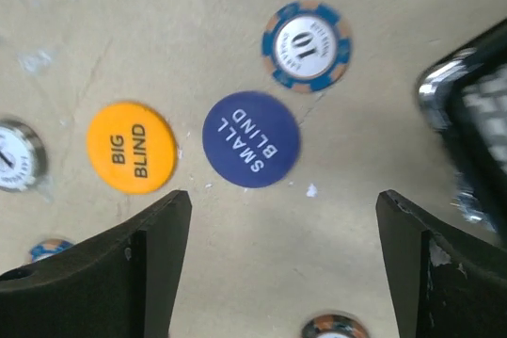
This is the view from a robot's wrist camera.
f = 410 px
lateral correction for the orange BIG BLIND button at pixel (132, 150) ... left
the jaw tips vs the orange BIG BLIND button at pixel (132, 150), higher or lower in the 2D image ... lower
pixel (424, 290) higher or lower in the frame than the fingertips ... lower
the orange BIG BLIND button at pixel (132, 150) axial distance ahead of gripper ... 0.051 m
